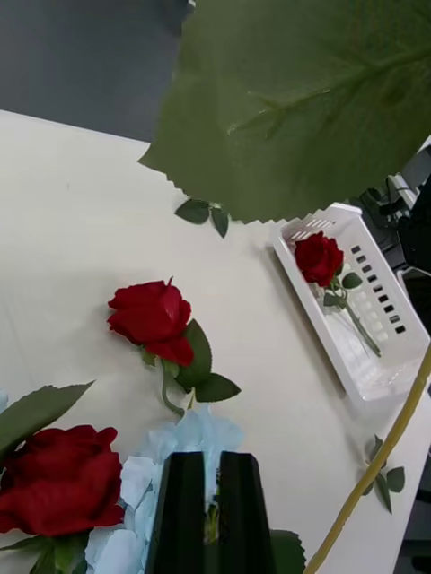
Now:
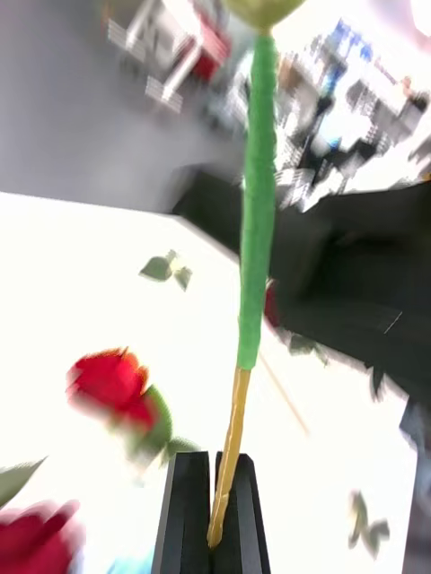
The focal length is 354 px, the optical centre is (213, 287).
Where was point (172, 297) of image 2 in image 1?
[208, 241]
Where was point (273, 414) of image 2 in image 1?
[300, 366]
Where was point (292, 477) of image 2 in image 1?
[314, 428]
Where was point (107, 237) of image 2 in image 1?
[144, 173]
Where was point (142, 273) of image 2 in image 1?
[177, 213]
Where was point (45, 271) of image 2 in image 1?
[81, 205]
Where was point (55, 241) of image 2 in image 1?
[91, 174]
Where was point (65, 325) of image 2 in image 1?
[101, 261]
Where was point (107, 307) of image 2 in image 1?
[142, 246]
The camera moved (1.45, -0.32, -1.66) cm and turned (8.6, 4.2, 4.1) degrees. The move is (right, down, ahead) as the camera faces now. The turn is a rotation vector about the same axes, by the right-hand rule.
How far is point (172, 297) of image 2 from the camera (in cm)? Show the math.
Match in image 1: (208, 241)
Lens distortion: small
Corrected for the turn = (208, 241) rotated by (-8.6, -4.2, -4.1) degrees = (181, 296)
Shift in x = 181 - 172 = 9 px, too small to triangulate
Depth by eye ≈ 56.7 cm
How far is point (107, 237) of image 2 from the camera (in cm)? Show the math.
Match in image 1: (144, 173)
Lens distortion: small
Corrected for the turn = (144, 173) rotated by (-8.6, -4.2, -4.1) degrees = (114, 234)
Shift in x = 114 - 107 = 7 px, too small to triangulate
Depth by eye ≈ 54.6 cm
